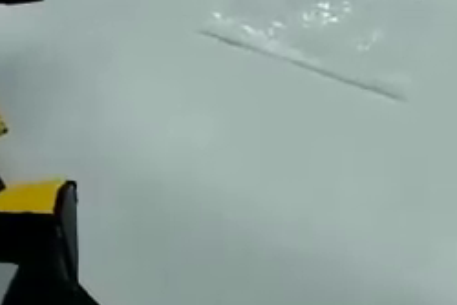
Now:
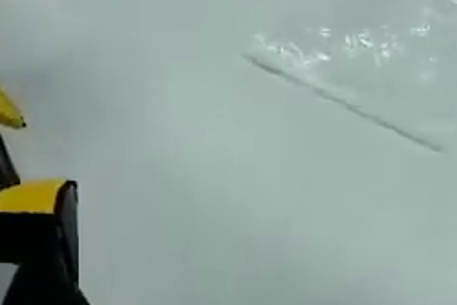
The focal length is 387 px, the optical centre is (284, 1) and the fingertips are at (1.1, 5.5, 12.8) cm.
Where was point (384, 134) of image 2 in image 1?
[342, 88]
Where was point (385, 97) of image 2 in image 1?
[342, 56]
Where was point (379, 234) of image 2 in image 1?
[350, 184]
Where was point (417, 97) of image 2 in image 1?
[374, 54]
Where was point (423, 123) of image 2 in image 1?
[380, 76]
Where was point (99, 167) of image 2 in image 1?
[76, 157]
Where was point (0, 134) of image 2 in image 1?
out of view
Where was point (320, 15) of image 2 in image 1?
out of view
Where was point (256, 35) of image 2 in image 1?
[213, 12]
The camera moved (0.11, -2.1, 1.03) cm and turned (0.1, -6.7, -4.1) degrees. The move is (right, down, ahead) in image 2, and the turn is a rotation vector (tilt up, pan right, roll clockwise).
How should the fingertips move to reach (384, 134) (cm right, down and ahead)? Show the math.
In image 1: (342, 88)
Lens distortion: too large to triangulate
Estimated depth ≈ 22.6 cm
Right of the camera ≈ 6.2 cm
Down from the camera ≈ 8.3 cm
From the fingertips = (right, down, depth) − fingertips = (6.2, 8.3, 22.6) − (1.1, 5.5, 12.8) = (5.1, 2.8, 9.8) cm
Would the fingertips close on that exact spot? no
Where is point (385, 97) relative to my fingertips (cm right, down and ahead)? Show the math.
In image 1: (342, 56)
Lens distortion: too large to triangulate
Estimated depth ≈ 25.2 cm
Right of the camera ≈ 6.8 cm
Down from the camera ≈ 6.6 cm
From the fingertips = (right, down, depth) − fingertips = (6.8, 6.6, 25.2) − (1.1, 5.5, 12.8) = (5.7, 1.1, 12.4) cm
Would the fingertips close on that exact spot? no
